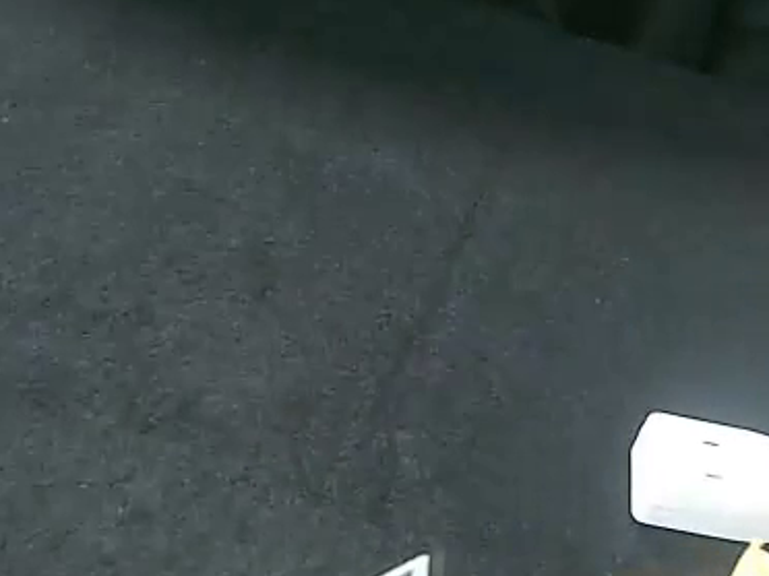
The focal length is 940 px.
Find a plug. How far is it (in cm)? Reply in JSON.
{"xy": [712, 480], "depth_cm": 26.4}
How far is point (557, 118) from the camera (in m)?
0.387
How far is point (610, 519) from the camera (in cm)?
27.4
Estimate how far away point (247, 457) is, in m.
0.265
